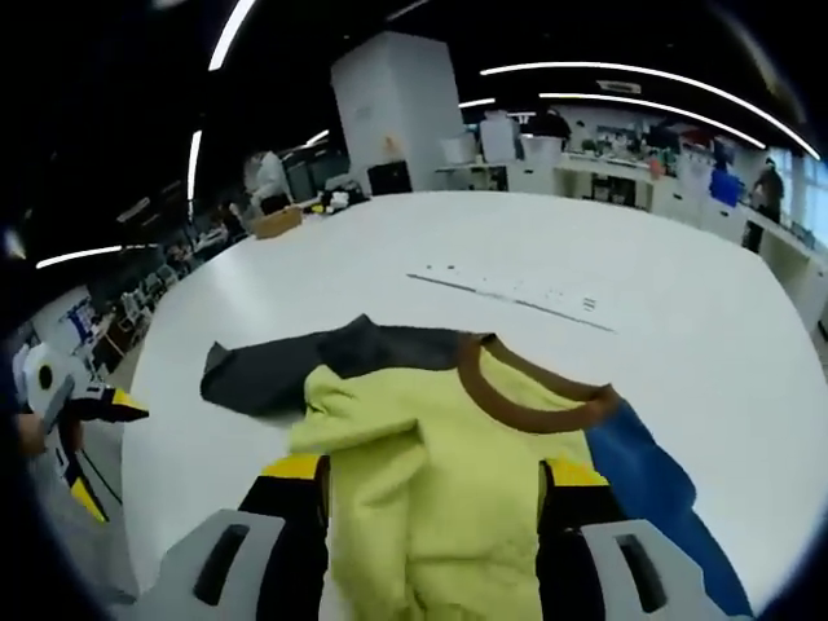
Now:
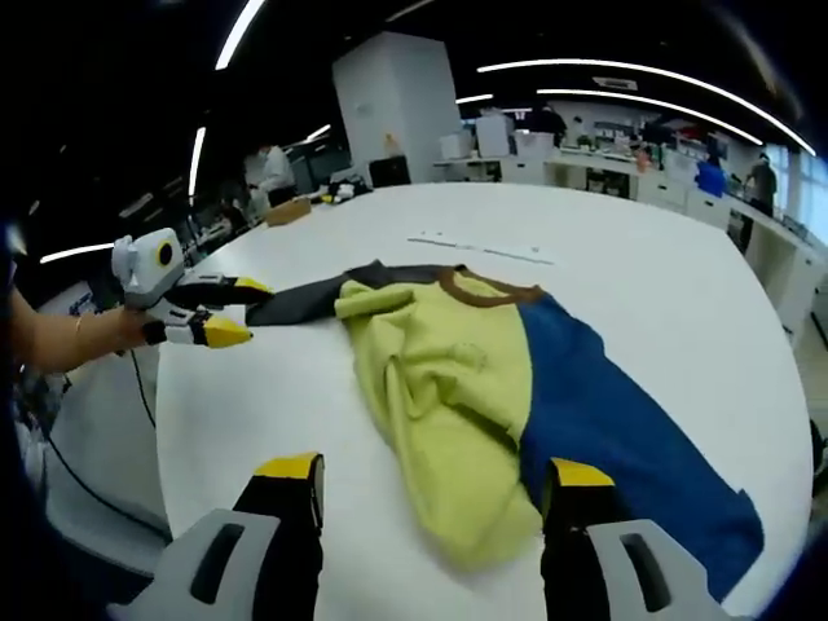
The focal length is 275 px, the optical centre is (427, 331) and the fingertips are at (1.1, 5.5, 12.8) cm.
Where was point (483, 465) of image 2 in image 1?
out of view
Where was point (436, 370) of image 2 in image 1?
[465, 605]
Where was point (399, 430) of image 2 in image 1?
out of view
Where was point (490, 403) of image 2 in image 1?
out of view
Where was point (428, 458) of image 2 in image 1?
out of view
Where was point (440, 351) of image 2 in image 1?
[470, 554]
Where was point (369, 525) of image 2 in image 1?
out of view
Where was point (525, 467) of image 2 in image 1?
out of view
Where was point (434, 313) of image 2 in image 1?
[452, 449]
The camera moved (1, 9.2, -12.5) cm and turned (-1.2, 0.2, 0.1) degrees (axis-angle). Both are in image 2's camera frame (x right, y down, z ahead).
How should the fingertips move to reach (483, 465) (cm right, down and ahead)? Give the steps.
Match in image 1: out of view, so can't triangulate
Depth ~ 15.6 cm
Right of the camera ~ 3.5 cm
Down from the camera ~ 8.4 cm
Offset = (right, down, depth) - fingertips = (3.5, 8.4, 15.6) - (1.1, 5.5, 12.8) = (2.4, 2.9, 2.8) cm
Between the fingers? no
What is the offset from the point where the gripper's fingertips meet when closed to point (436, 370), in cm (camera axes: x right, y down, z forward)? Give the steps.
Match in image 1: (465, 605)
Lens distortion: too large to triangulate
Depth ~ 20.5 cm
Right of the camera = (x - centre x) * depth / focal length = (436 - 427) * 20.5 / 275 = 0.7 cm
Down from the camera = (y - centre y) * depth / focal length = (370 - 331) * 20.5 / 275 = 2.9 cm
Offset = (right, down, depth) - fingertips = (0.7, 2.9, 20.5) - (1.1, 5.5, 12.8) = (-0.4, -2.6, 7.7) cm
Between the fingers? no
